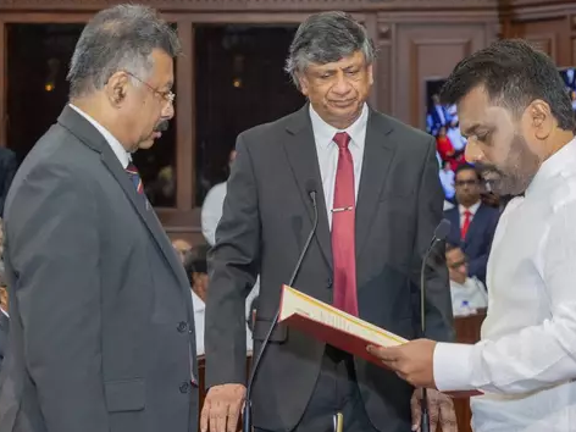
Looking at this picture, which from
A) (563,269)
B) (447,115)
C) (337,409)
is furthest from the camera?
(447,115)

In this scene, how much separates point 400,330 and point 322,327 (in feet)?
2.48

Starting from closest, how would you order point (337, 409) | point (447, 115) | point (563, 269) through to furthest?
point (563, 269)
point (337, 409)
point (447, 115)

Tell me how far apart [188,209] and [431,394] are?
20.4 ft

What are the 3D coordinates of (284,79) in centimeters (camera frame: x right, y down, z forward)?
(-2, -100, 983)

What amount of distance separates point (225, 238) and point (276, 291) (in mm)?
167

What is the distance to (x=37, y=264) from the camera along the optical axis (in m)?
2.26

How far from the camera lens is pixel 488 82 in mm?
2237

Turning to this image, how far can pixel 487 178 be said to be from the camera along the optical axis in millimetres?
2299

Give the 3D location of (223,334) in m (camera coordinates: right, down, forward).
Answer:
(-0.14, 0.27, 3.02)

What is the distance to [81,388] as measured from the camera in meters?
2.26

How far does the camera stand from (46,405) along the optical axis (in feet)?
7.42

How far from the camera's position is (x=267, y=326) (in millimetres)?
3015

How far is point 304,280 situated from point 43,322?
2.83 feet

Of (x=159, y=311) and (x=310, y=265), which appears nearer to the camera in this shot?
(x=159, y=311)

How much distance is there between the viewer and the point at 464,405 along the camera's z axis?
543cm

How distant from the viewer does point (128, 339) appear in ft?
7.74

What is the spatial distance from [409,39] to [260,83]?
1.35 m

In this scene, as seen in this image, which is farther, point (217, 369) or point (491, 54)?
point (217, 369)

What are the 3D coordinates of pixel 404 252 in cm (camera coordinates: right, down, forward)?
(26, 8, 303)

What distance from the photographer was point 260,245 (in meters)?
3.08

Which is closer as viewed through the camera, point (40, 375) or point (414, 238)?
point (40, 375)

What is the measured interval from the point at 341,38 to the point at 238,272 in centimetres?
58
